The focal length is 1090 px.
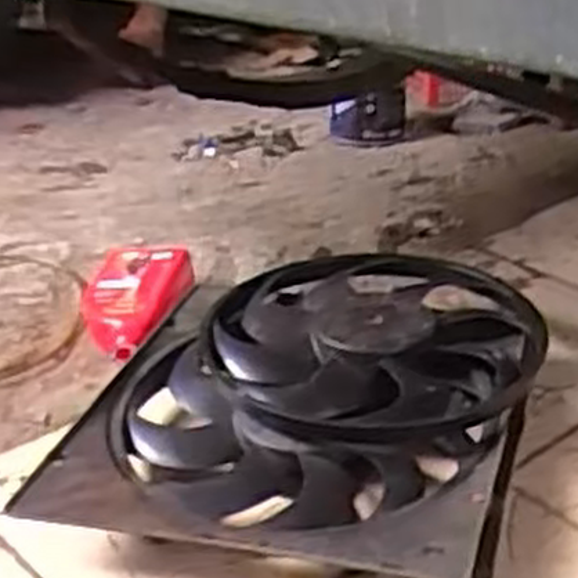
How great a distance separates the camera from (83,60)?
2.194 m

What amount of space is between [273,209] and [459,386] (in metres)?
0.601

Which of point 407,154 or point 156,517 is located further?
point 407,154

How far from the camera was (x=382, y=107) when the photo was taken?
5.946 feet

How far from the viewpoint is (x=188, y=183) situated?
1.739 m

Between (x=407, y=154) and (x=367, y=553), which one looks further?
(x=407, y=154)

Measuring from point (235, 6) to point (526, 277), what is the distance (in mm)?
712

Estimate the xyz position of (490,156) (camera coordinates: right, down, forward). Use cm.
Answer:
(32.2, -21.2, 171.8)

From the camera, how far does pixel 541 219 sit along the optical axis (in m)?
1.551

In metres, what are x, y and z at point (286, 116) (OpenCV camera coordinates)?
(-0.002, -0.301, 1.911)

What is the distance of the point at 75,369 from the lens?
1287mm

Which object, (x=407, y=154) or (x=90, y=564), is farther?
(x=407, y=154)

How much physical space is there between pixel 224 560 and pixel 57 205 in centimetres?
87.3

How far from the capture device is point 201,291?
130.4 cm

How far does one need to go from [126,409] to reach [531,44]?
639 mm

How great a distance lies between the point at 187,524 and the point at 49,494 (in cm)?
13.5

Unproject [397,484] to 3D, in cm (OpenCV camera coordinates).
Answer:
(10.9, 19.6, 108.7)

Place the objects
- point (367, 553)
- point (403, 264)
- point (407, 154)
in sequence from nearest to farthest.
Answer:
point (367, 553), point (403, 264), point (407, 154)

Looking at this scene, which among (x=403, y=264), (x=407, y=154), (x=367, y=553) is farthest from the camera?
(x=407, y=154)

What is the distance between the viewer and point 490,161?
5.606 ft

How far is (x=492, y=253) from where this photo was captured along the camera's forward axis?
4.933 ft

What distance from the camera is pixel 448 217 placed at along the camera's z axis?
1.602 m

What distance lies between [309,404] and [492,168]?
2.486ft
